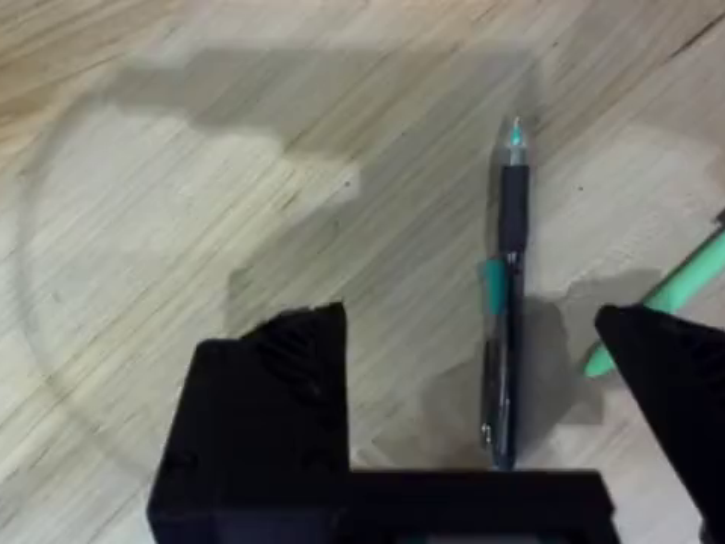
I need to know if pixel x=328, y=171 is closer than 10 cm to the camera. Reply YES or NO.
NO
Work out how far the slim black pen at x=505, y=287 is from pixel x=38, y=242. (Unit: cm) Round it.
19 cm
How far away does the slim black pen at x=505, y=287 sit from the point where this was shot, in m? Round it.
0.23 m
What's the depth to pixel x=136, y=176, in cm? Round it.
21 cm
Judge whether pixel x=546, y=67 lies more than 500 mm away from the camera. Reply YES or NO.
NO
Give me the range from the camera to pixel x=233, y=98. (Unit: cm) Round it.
21 cm
